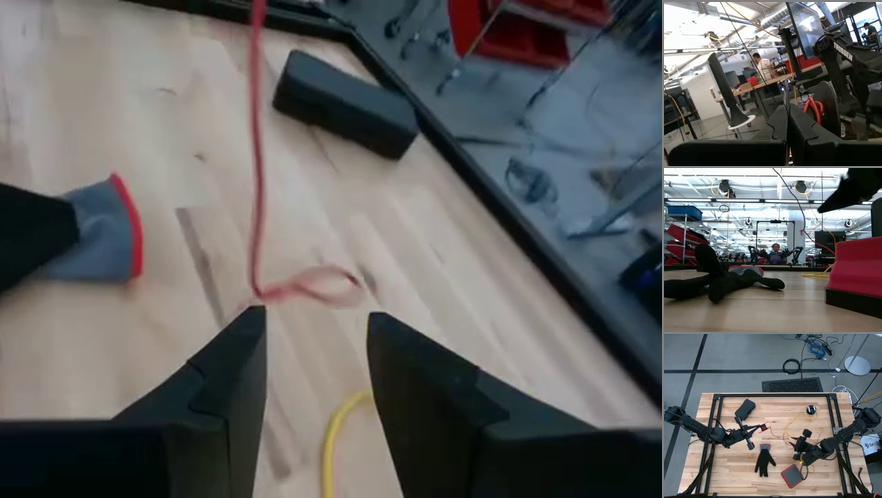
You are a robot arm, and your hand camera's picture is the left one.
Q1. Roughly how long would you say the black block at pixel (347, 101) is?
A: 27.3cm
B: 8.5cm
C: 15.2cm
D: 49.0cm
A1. C

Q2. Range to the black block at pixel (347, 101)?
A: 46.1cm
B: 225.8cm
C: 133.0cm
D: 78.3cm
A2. A

